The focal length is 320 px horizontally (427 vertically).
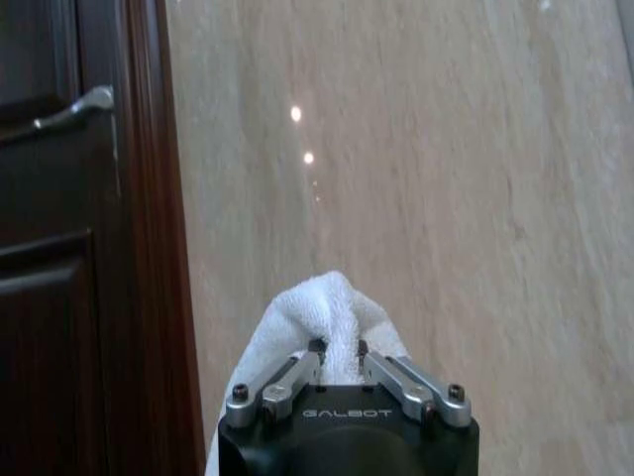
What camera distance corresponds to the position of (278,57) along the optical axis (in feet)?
1.26

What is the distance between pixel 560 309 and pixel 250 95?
391 mm

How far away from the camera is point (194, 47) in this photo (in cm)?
39.2

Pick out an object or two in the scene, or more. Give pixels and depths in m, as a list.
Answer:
- towel (327, 312): 0.198 m

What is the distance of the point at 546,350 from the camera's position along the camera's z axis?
34.3cm

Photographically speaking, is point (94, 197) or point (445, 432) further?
point (94, 197)

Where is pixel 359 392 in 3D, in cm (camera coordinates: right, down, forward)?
(1.8, 5.1, 14.9)

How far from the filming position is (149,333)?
1.131 feet

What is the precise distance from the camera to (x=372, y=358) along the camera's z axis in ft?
0.54

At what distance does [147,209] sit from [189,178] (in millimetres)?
54

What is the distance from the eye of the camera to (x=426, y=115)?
37.0cm

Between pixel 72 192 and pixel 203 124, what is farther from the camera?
pixel 72 192

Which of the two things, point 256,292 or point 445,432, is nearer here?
point 445,432

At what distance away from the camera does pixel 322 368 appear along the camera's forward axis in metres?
0.18

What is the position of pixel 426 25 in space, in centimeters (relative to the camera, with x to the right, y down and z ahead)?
(12.5, -19.3, 37.9)

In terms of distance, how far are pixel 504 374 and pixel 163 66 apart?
457 mm

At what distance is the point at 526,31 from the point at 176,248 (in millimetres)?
440

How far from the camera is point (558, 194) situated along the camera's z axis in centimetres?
35.5
